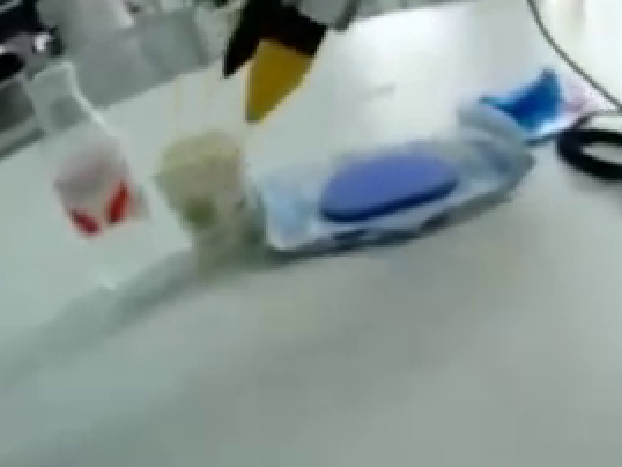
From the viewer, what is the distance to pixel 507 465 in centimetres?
18.3

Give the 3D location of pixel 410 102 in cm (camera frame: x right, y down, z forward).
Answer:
(12.1, -16.1, 57.8)

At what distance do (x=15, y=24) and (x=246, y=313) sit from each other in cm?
342.4

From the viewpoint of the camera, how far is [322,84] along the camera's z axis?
2.389 ft

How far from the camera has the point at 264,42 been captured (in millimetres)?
259

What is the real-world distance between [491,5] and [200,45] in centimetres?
83.3

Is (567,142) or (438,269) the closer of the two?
(438,269)

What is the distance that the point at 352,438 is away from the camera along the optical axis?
214 millimetres

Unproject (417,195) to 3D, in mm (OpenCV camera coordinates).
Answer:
(80, -30, 367)

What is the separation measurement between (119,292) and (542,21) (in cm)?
99.7

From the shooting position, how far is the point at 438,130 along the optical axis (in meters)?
0.490

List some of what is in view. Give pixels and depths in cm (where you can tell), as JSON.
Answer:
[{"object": "black coiled cable", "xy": [616, 153]}, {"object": "cream paper cup", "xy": [202, 181], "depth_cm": 33.0}, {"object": "blue lid", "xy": [391, 188], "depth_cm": 37.9}, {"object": "round white table", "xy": [361, 410], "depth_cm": 22.7}, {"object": "clear water bottle", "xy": [93, 176]}]

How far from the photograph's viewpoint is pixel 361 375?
0.805 feet

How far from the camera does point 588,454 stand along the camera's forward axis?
0.176 m

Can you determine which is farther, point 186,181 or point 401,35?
point 401,35

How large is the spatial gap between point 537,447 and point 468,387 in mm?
48

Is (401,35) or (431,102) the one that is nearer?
(431,102)

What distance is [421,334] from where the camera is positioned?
0.858ft
